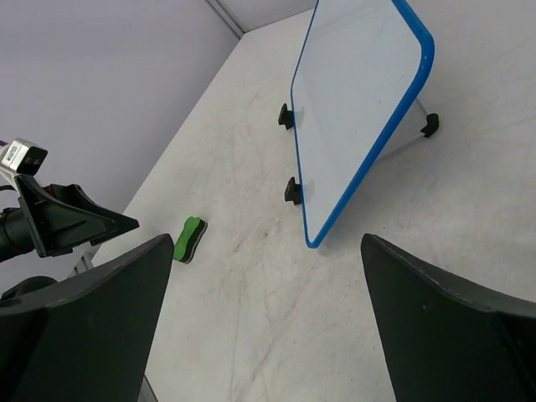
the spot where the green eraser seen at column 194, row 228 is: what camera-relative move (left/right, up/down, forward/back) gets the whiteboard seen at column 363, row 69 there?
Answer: left by 18.8 centimetres, down by 14.1 centimetres and forward by 24.8 centimetres
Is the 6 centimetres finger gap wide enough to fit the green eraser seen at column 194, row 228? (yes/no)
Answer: yes
